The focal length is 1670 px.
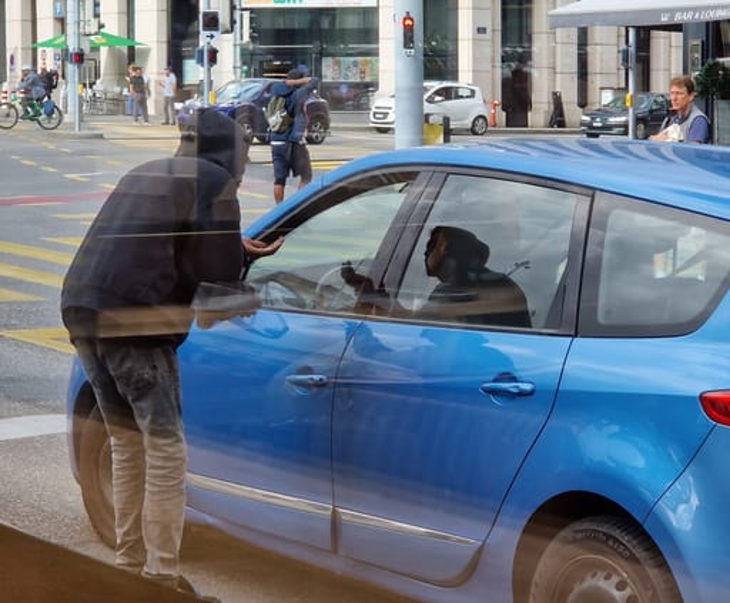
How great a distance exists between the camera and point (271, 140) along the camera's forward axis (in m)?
17.9

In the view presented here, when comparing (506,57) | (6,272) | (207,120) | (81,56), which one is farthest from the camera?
(506,57)

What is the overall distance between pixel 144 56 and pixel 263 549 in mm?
51950

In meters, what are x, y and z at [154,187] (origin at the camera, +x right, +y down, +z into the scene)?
(-0.59, -0.32, 4.65)

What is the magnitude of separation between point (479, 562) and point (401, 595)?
44 cm

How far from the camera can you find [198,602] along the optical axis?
3.29 m

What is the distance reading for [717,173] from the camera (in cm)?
422

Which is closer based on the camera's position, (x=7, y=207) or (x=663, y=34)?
(x=7, y=207)

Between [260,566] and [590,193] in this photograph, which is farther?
[260,566]

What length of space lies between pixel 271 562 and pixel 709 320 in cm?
218

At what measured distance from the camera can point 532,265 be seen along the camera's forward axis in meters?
4.22

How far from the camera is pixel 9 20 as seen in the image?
6510 cm

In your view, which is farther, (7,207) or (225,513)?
(7,207)

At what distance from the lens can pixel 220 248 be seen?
4533 mm

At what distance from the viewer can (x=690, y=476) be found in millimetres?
3609

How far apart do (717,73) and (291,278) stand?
14731 millimetres

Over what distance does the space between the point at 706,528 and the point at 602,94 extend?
5106 centimetres

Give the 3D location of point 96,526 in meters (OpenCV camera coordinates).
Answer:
(-0.90, 0.76, 5.61)

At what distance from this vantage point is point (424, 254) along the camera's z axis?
14.8 ft

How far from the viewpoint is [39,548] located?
3574 mm

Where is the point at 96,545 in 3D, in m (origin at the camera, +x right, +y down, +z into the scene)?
(-0.91, 0.83, 5.68)

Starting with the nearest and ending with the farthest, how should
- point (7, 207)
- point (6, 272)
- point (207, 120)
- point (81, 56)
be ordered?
point (207, 120) → point (6, 272) → point (7, 207) → point (81, 56)

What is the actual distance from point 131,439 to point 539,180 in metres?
1.49
